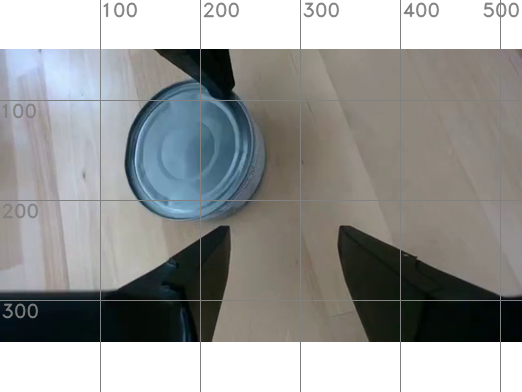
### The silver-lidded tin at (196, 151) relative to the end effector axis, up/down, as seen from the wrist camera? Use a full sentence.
In the wrist camera image, the vertical offset of the silver-lidded tin at (196, 151) from the gripper's pointing line is 21 millimetres up.

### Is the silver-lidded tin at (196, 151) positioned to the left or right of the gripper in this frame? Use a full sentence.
Aligning the TCP with the silver-lidded tin at (196, 151) requires a shift to the left.

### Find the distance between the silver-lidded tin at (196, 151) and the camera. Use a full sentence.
Measured from the camera, the silver-lidded tin at (196, 151) is 173 millimetres away.

